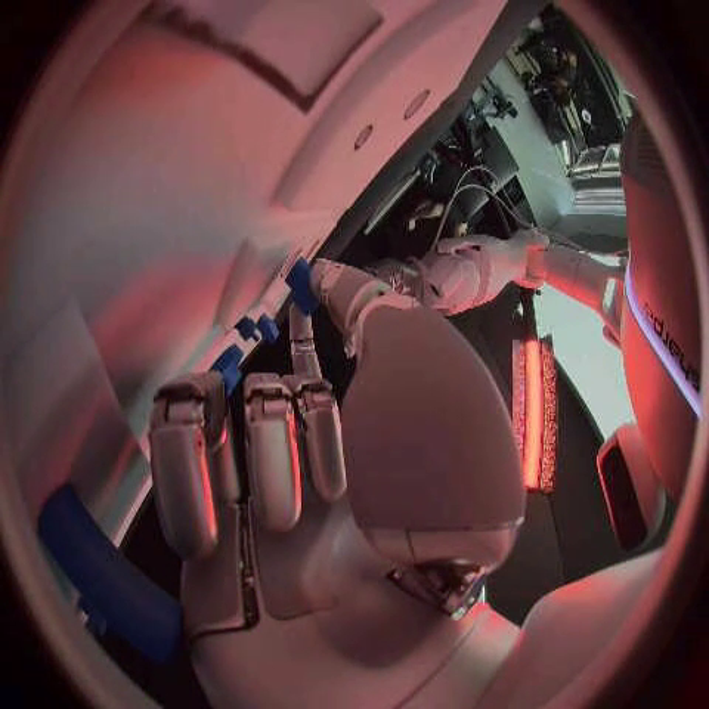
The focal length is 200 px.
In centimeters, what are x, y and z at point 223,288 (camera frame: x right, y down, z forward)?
(-6.2, -2.5, 8.5)

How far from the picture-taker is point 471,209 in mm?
1080

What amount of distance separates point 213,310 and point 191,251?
1.91 inches

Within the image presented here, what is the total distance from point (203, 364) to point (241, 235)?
92mm

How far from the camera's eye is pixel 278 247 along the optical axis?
0.101 m

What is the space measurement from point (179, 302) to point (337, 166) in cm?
8.3

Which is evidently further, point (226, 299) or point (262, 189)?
point (226, 299)

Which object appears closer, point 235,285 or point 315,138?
point 315,138

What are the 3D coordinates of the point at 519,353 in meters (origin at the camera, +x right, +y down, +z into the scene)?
(0.530, 0.002, 0.492)

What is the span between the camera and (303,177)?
0.224ft

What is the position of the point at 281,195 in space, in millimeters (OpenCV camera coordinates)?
(-29, -54, 72)

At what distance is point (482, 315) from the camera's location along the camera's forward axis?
2.118 meters

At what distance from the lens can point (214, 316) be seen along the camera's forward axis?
0.096m

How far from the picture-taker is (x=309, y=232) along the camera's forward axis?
139 millimetres

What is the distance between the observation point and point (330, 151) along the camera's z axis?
6.3 centimetres

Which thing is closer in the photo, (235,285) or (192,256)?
(192,256)

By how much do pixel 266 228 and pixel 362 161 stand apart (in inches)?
2.91

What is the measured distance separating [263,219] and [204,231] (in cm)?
3.4

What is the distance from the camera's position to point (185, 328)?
0.069 m

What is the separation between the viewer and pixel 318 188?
0.274 feet

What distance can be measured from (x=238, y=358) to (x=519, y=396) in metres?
0.672
